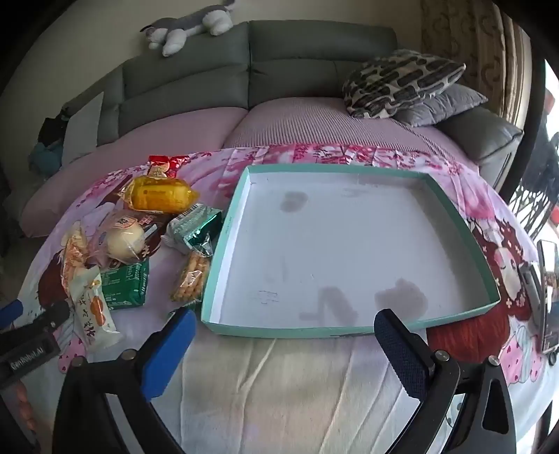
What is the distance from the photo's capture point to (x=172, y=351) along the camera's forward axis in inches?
2.98

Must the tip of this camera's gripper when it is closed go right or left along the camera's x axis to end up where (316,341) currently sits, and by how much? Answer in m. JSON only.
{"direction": "right", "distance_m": 0.026}

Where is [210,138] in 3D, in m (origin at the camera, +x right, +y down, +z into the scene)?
(-0.213, -0.316, 0.546)

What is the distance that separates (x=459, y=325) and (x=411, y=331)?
6.2cm

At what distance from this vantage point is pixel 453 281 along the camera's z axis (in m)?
0.183

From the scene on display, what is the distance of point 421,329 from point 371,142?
41.6cm

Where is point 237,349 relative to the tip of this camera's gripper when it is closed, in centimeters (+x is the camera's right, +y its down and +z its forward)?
(-3.9, 5.0, 3.4)

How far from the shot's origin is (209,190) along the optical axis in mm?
314

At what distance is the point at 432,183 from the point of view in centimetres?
26.7

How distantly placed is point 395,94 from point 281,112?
355 mm

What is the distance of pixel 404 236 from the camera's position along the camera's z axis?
0.231 m

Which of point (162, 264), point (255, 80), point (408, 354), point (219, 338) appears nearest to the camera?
point (408, 354)

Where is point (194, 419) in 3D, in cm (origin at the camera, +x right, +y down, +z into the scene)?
(-7.1, 13.8, 11.9)

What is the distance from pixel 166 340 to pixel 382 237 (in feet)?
0.762

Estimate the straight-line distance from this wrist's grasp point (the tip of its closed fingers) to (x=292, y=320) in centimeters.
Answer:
5.6

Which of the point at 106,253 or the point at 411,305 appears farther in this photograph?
the point at 106,253

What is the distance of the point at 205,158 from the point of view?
391 mm

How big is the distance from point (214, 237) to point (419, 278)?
23.4cm

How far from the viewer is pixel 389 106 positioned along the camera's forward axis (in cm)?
46.3

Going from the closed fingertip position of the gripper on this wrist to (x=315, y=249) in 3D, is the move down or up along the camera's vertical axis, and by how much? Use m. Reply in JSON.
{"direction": "up", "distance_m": 0.033}

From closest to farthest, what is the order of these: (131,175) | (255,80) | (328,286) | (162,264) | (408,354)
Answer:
(408,354), (328,286), (162,264), (131,175), (255,80)

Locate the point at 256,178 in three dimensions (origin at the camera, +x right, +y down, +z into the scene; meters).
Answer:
(-0.040, -0.100, 0.308)

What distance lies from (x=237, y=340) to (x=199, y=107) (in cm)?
103.0

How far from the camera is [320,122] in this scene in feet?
1.613

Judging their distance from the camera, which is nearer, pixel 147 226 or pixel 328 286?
pixel 328 286

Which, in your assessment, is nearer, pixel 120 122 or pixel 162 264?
pixel 162 264

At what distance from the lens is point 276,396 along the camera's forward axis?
13.5 cm
